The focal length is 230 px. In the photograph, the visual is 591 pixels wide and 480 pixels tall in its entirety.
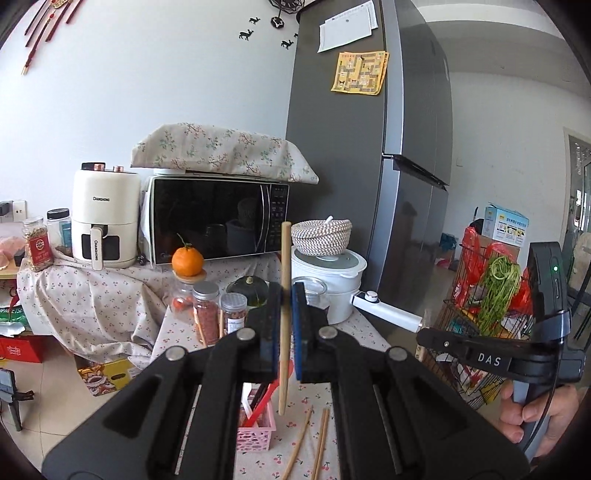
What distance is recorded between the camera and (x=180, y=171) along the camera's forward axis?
54.1cm

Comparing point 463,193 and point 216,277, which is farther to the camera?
point 463,193

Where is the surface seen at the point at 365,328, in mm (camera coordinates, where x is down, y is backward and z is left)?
(282, -589, -233)

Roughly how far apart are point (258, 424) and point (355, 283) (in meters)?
0.428

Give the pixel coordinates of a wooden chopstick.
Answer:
[283, 314]

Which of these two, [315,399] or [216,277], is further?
[216,277]

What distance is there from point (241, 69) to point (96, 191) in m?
0.813

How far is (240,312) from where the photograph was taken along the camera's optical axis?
0.472 meters

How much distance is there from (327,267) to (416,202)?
494 millimetres

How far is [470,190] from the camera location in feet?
6.815

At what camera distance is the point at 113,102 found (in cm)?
57.7

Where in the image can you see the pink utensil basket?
(258, 428)

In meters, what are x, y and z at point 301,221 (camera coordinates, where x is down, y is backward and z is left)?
(-0.047, -1.003, -0.072)

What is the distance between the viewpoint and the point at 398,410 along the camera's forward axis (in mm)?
44

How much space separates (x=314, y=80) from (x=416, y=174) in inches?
24.06

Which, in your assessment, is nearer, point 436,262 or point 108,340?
point 108,340

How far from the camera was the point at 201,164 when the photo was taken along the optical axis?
0.552m

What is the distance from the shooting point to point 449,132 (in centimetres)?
97.9

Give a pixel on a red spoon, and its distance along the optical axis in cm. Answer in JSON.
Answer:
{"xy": [260, 404], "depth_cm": 24.3}

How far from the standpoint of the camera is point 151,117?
2.288 ft
